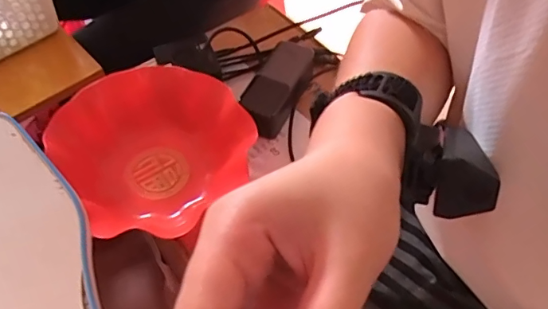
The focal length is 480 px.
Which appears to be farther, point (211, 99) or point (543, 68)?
point (211, 99)

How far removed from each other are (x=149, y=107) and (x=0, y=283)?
312mm

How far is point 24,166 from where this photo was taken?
0.363 metres

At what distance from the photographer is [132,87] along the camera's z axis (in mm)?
593

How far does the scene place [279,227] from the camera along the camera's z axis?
0.158 m

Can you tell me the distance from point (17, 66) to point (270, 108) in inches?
13.30

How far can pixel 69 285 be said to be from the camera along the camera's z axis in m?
0.314

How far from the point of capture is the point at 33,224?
0.342m

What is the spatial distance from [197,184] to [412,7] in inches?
13.37

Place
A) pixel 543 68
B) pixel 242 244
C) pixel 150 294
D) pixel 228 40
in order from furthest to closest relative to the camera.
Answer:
1. pixel 150 294
2. pixel 228 40
3. pixel 543 68
4. pixel 242 244

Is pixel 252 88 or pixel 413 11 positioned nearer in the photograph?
pixel 413 11

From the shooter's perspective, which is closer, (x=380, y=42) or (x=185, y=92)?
(x=380, y=42)

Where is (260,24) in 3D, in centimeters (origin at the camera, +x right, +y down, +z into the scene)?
(-2.1, -20.8, 77.1)

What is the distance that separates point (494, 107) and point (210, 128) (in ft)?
1.310

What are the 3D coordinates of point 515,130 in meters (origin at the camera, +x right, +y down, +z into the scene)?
(0.122, -0.012, 0.244)

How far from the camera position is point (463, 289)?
0.356 m

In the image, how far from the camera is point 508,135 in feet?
0.818

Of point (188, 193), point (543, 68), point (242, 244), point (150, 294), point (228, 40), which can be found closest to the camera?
point (242, 244)

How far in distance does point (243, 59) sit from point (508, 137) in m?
0.499

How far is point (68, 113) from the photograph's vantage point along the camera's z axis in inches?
21.72

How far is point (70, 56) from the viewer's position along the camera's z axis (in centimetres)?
63.5

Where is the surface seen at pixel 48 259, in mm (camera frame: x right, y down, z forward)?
(-154, 71, 328)

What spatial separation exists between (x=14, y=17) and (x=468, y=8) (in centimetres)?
55.1
